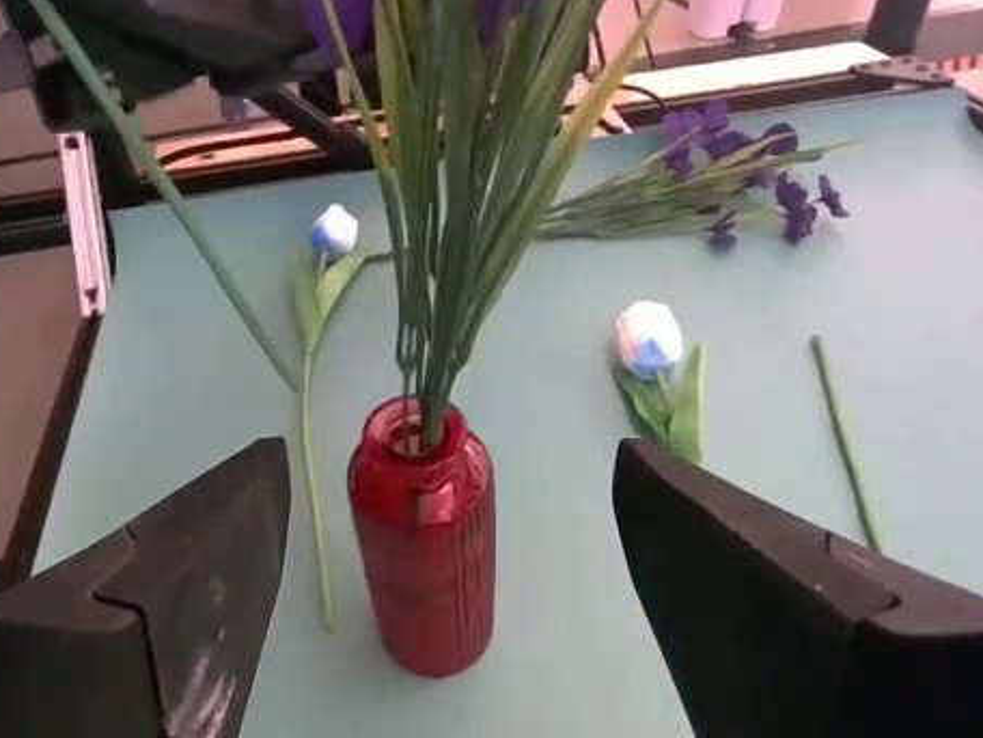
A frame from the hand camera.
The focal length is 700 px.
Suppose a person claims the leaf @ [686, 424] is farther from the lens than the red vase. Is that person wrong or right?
right

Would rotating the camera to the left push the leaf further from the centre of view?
yes

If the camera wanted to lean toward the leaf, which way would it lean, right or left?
right

